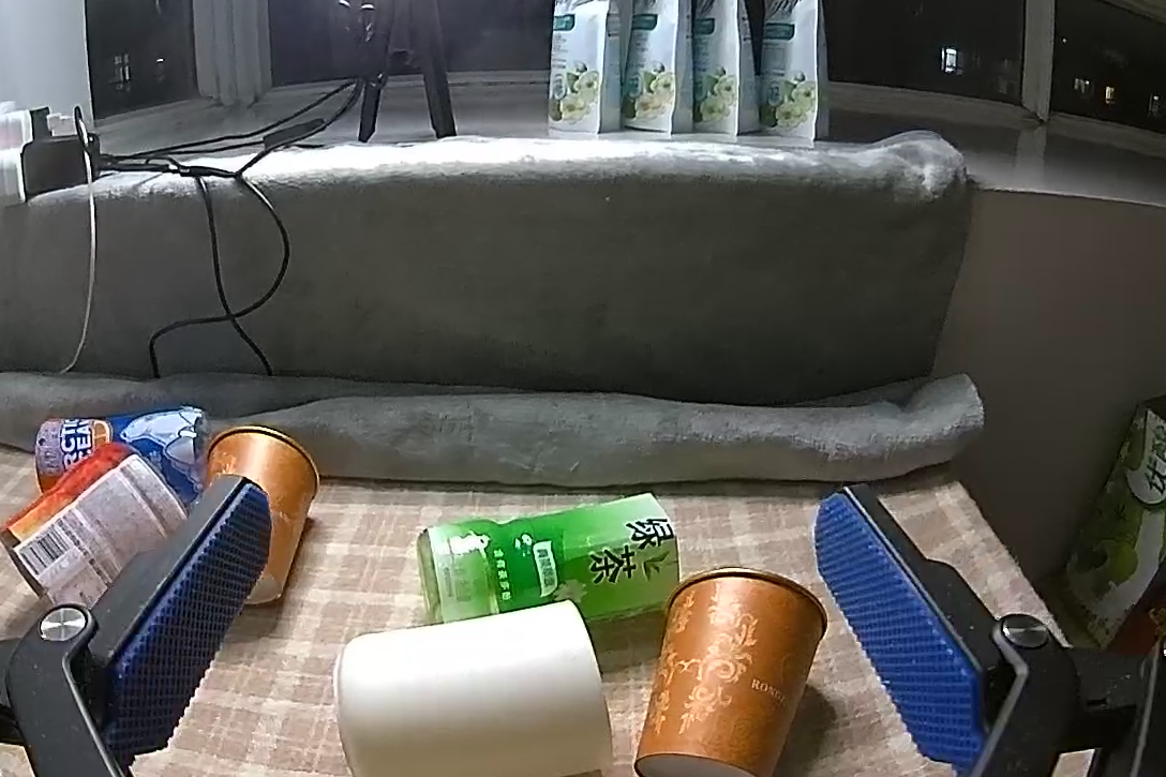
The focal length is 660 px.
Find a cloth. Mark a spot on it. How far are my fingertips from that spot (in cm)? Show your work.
Where the fingertips would meet: at (542, 483), depth ≈ 12.9 cm
Cloth: at (363, 432), depth ≈ 40.1 cm
Forward = object depth - fingertip depth = 40.1 - 12.9 = 27.2 cm
Right of the fingertips ≈ -11.0 cm
Down from the fingertips ≈ 4.6 cm
Straight-line distance = √(forward² + right² + down²) = √(27.2² + (-11.0)² + 4.6²) = 29.7 cm
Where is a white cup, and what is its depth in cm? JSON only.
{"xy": [477, 702], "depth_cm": 19.4}
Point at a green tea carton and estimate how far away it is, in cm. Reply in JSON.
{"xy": [608, 557], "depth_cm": 27.8}
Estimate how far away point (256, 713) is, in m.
0.24
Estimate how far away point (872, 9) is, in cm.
102.3
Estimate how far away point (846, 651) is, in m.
0.26
